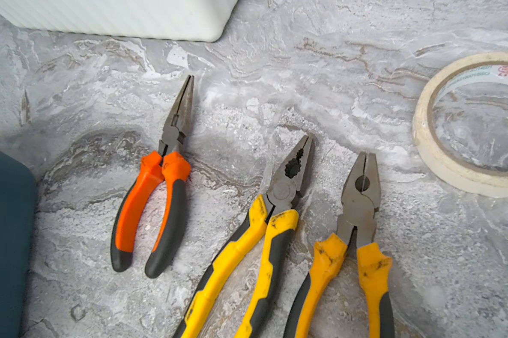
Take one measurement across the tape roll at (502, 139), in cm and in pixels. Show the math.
Actual span ≈ 10.0 cm
Edges: (502, 52), (502, 197)
Span in the image = 197 - 52 = 145 px
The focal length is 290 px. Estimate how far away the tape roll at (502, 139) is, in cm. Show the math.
Depth = focal length · actual span / span in the image = 290 · 10.0 / 145 = 20.0 cm
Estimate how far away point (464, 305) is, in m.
0.168
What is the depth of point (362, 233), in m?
0.179
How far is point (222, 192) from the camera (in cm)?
23.0
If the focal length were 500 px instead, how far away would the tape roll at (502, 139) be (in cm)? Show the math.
Depth = focal length · actual span / span in the image = 500 · 10.0 / 145 = 34.5 cm
